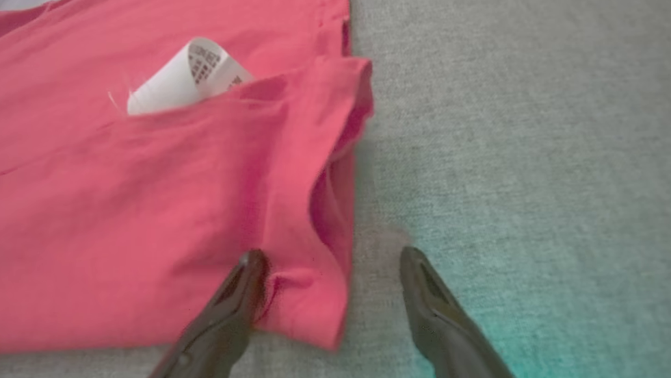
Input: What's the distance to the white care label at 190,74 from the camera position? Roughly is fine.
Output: 11 cm
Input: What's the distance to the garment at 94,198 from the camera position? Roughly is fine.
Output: 11 cm
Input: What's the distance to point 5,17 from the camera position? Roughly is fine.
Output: 23 cm
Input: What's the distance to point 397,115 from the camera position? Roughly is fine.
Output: 13 cm
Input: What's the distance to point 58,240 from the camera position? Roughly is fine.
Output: 11 cm
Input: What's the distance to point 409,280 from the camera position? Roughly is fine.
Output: 9 cm
